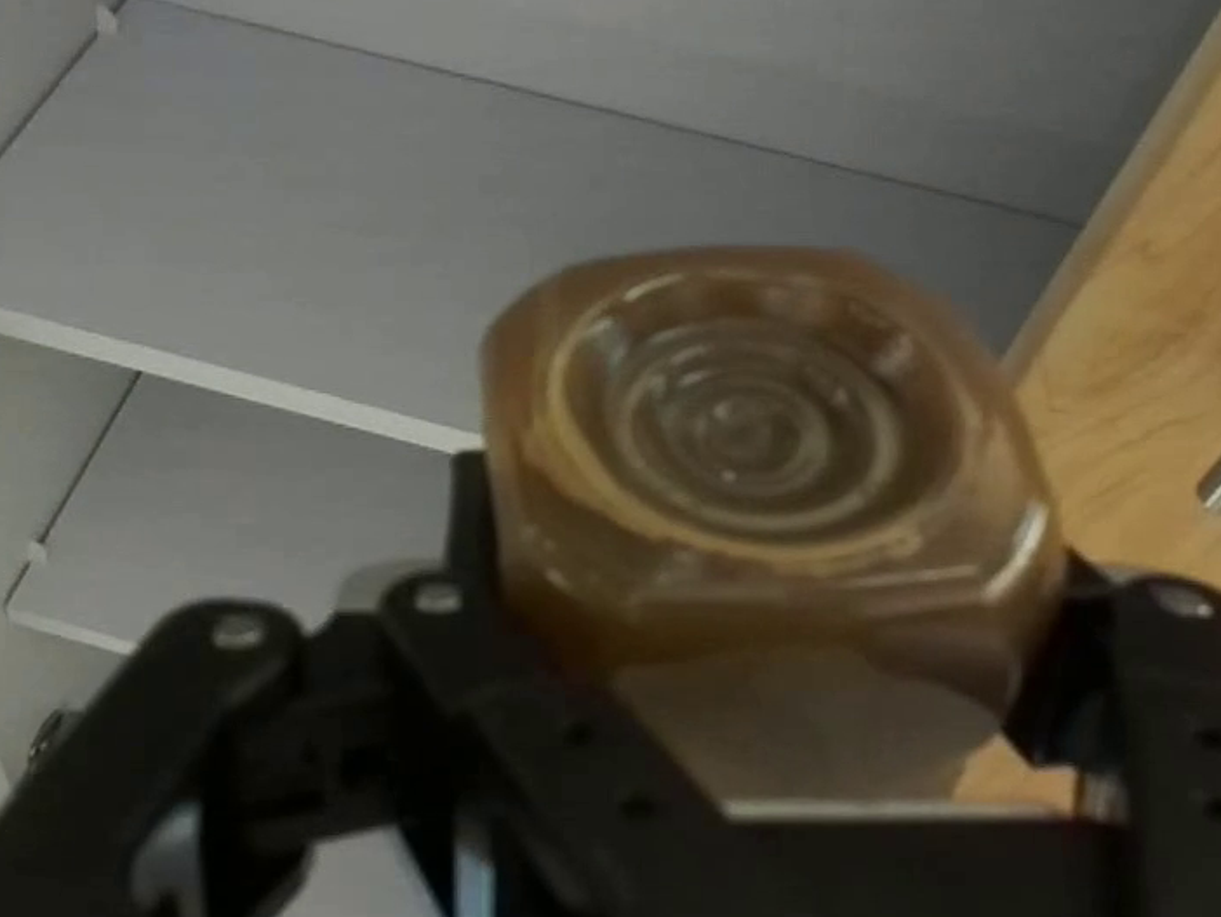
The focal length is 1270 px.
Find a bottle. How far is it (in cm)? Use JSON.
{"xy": [783, 548], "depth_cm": 12.5}
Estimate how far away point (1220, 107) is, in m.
0.261
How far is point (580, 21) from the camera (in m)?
0.620
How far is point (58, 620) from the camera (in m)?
0.723
